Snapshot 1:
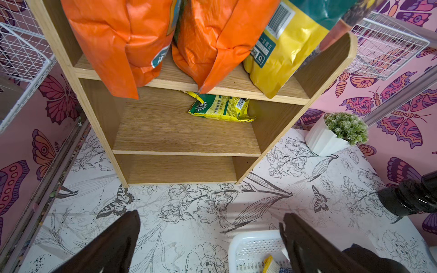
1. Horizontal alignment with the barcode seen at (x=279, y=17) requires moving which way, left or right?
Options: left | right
right
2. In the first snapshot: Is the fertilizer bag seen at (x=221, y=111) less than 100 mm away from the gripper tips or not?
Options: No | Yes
No
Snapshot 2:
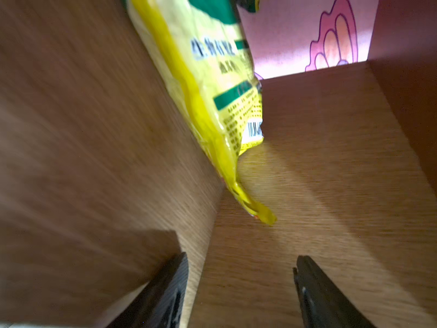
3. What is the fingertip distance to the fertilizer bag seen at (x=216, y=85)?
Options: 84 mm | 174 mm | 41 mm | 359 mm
84 mm
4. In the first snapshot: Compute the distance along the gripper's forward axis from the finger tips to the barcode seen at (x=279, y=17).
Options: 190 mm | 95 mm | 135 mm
135 mm
